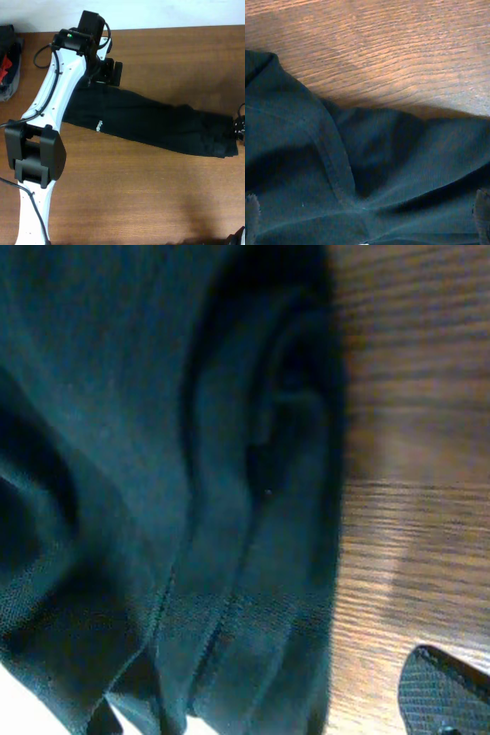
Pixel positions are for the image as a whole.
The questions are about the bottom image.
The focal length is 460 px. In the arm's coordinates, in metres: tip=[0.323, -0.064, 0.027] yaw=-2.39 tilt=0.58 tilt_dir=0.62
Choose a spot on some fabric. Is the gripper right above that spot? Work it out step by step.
Fabric: pixel (66, 429)
Spot straight below the gripper: (246, 607)
Error right in the image: about -0.052 m
Error up in the image: about 0.039 m
Image right, in the arm's axes = (cos(yaw), sin(yaw)) = (cos(-2.39), sin(-2.39)) = (-0.731, -0.683)
Image up, in the arm's axes = (-sin(yaw), cos(yaw)) = (0.683, -0.731)
Move = error right * image right + error up * image up = -0.052 * (-0.731, -0.683) + 0.039 * (0.683, -0.731) = (0.065, 0.007) m
New position = tip + move = (0.323, -0.064) + (0.065, 0.007) = (0.388, -0.057) m
Length of the move = sqrt(0.065^2 + 0.007^2) = 0.065 m
Lined up (within 0.02 m)? 0.065 >= 0.02, so no
